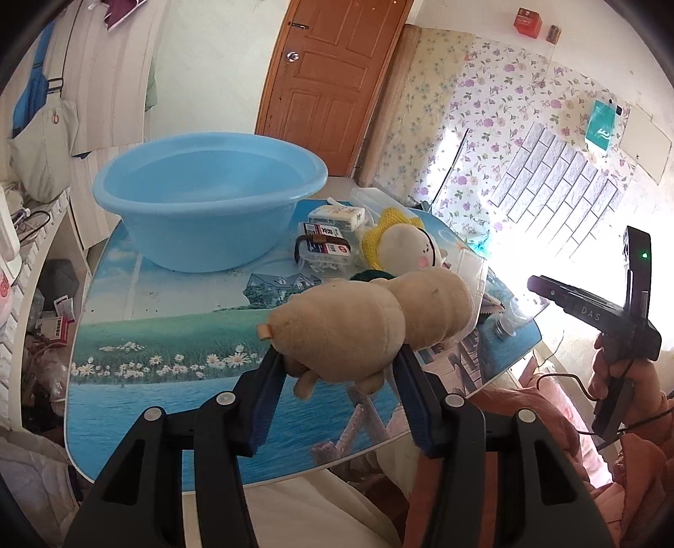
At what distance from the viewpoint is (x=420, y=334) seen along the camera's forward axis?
11.6 cm

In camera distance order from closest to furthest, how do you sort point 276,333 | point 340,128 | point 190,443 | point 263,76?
point 190,443, point 276,333, point 263,76, point 340,128

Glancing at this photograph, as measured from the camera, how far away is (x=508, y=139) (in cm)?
105.6

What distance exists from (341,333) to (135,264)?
24.3cm

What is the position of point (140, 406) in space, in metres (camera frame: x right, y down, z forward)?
(-0.135, 0.085, 0.122)

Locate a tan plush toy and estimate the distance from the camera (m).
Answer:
(358, 324), 0.097 m

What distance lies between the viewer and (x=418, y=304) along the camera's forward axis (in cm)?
11.7

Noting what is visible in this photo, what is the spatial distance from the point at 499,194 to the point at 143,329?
5.239ft

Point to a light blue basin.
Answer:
(207, 197)

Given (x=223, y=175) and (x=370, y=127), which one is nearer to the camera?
(x=223, y=175)

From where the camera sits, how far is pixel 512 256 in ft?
4.014

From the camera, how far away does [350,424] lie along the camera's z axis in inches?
6.39

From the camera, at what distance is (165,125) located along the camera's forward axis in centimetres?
102.1

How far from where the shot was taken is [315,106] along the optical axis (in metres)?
1.457

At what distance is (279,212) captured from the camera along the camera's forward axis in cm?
20.9

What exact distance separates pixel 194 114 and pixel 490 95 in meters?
1.725

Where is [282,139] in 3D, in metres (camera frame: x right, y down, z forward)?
(-0.375, -0.968, 1.530)

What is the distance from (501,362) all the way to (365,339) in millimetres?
240

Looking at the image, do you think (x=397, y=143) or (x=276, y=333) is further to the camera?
(x=397, y=143)
